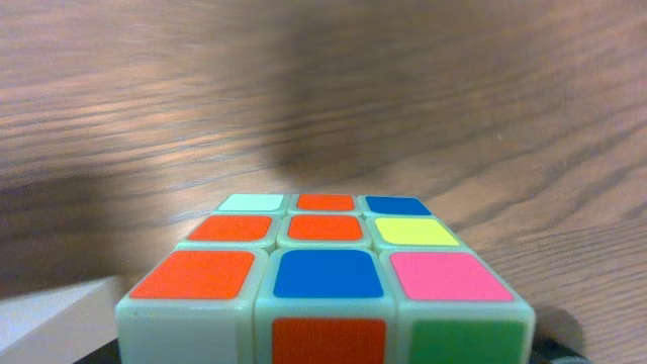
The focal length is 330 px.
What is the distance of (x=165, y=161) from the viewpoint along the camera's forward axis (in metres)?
0.17

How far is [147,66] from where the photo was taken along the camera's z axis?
16.8 centimetres

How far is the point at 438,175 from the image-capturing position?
0.18 metres

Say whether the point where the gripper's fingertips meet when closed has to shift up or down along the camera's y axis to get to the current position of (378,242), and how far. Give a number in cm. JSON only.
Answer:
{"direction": "up", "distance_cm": 2.1}

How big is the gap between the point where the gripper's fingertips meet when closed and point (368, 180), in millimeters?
95

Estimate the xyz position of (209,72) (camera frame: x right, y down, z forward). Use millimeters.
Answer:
(-58, -56, 170)

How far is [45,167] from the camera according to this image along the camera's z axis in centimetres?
16.7

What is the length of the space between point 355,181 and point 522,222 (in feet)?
0.33

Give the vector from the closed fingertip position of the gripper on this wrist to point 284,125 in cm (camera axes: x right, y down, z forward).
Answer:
(-1.9, -6.4, 7.9)

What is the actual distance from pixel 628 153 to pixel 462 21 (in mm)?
124

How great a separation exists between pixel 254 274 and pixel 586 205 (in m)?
0.21

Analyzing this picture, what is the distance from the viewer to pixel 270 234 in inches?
3.08

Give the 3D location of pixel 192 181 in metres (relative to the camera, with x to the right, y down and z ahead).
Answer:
(-0.067, 0.000, 0.173)

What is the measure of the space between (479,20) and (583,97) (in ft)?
0.24

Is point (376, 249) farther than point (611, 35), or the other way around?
point (611, 35)

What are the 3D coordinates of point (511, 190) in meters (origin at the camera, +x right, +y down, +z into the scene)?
(0.108, 0.006, 0.185)

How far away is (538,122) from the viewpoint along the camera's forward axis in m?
0.18

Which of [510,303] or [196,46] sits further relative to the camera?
[196,46]

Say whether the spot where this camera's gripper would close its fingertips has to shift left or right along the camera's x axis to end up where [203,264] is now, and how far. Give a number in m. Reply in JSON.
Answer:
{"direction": "left", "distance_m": 0.023}

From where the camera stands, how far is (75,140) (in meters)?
0.17

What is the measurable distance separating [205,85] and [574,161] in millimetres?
210

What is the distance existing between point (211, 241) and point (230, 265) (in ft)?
0.04

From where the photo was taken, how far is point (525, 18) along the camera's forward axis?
179mm

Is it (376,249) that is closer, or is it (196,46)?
(376,249)

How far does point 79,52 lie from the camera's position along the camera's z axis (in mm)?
165
